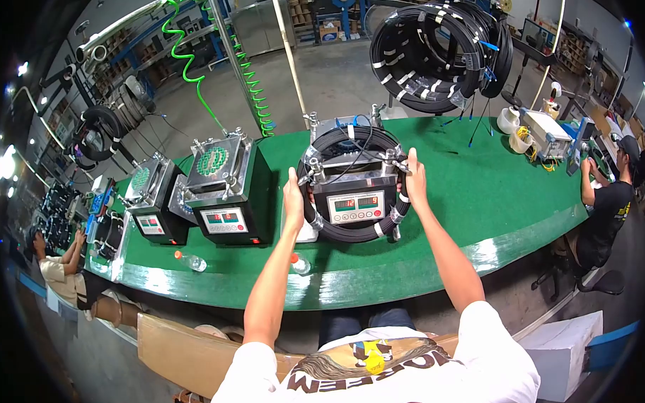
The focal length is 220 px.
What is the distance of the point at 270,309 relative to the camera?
393mm

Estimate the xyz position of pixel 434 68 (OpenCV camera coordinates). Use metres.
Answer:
(0.409, -0.488, 0.611)

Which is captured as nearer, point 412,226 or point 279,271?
point 279,271

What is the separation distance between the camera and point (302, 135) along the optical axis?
0.957 meters

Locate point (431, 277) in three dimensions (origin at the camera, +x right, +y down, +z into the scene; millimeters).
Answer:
(329, 239, 576)

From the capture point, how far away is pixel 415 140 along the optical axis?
84.1 cm

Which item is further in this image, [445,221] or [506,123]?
[506,123]

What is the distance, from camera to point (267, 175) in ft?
2.649

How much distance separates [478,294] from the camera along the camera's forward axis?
320mm

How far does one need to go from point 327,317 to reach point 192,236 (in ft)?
2.049

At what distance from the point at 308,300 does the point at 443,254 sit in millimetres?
408

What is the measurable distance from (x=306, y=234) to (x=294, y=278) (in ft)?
0.484

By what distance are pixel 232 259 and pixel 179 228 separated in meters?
0.270

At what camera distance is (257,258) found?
2.282 feet

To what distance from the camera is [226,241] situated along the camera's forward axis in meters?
0.695

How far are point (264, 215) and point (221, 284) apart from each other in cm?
30.5

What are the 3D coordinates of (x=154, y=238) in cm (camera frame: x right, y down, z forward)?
(-73.2, 17.5, 72.7)

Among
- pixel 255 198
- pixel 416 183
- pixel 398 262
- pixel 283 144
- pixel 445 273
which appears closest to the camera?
pixel 445 273

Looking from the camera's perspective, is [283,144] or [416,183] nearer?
[416,183]

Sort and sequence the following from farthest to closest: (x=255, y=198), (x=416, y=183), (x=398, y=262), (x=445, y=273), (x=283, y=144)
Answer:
(x=283, y=144) > (x=255, y=198) > (x=398, y=262) > (x=416, y=183) > (x=445, y=273)

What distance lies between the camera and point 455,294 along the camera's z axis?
0.349 m

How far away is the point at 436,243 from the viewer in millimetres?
418

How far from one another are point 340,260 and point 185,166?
2.983 feet
